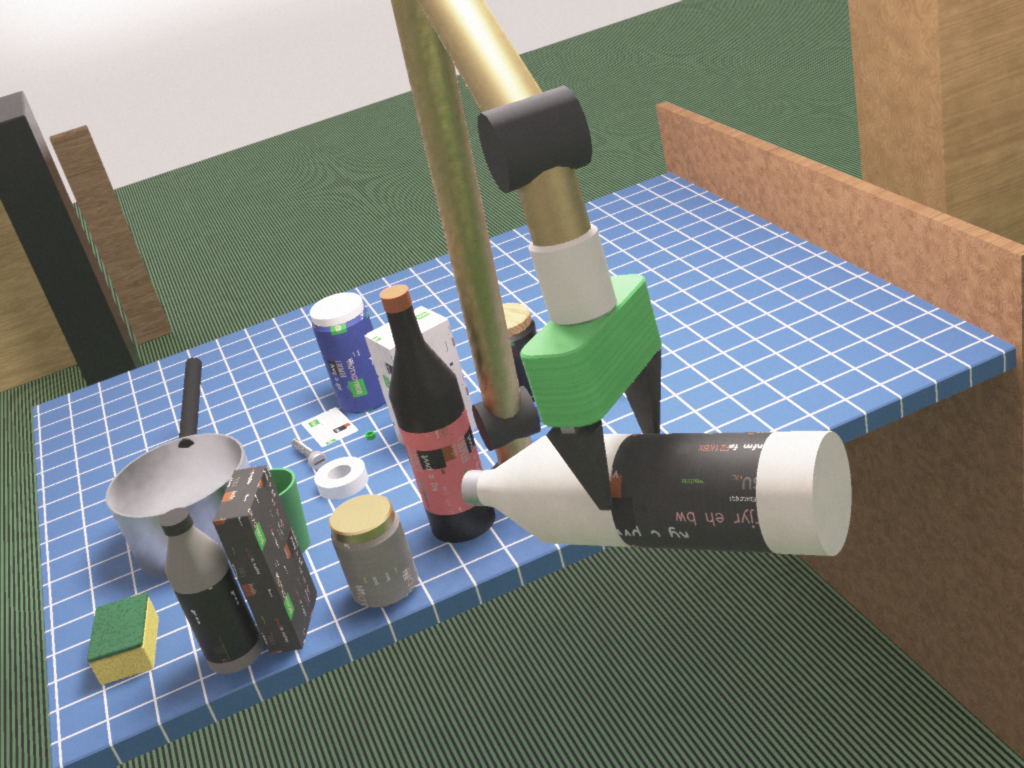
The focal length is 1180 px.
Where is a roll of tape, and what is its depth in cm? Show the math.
Pixel: (341, 478)
Edge pixels: (318, 487), (365, 468)
Size in the image = sqrt((365 - 318)**2 + (487 - 468)**2) = 51 px
Actual size ~ 6.3 cm
Depth = focal length * actual size / size in the image = 1180 * 6.3 / 51 = 145.8 cm
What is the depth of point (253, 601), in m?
1.202
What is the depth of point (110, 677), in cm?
125.2
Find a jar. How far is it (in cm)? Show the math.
Pixel: (373, 551)
Edge pixels: (355, 497), (390, 604)
Size in the image = sqrt((390 - 355)**2 + (604 - 497)**2) = 113 px
Actual size ~ 12.0 cm
Depth = focal length * actual size / size in the image = 1180 * 12.0 / 113 = 125.3 cm
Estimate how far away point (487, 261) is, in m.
1.186
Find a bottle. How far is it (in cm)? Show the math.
Pixel: (209, 595)
Edge pixels: (179, 602), (234, 576)
Size in the image = sqrt((234 - 179)**2 + (602 - 576)**2) = 61 px
Actual size ~ 5.8 cm
Depth = focal length * actual size / size in the image = 1180 * 5.8 / 61 = 112.2 cm
